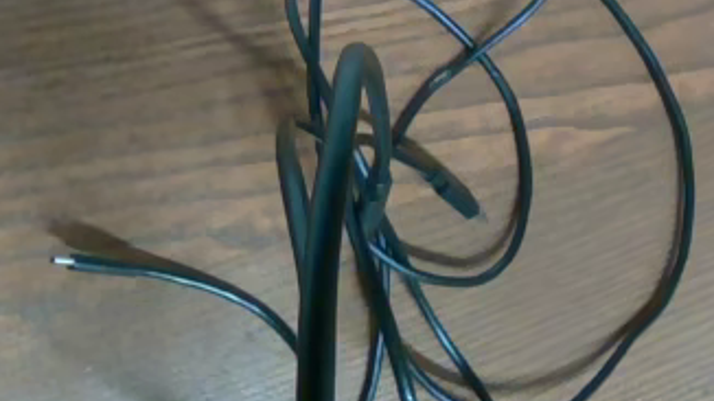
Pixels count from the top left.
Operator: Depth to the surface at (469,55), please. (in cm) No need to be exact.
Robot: It's about 33 cm away.
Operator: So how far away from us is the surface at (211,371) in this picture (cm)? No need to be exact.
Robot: Depth: 28 cm.
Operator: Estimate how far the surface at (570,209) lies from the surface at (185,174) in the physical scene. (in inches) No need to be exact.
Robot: 7 in
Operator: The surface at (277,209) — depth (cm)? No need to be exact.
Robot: That's 30 cm.
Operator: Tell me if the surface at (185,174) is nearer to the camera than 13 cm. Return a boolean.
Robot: false
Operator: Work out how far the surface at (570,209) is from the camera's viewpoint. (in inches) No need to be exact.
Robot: Looks like 13 in.
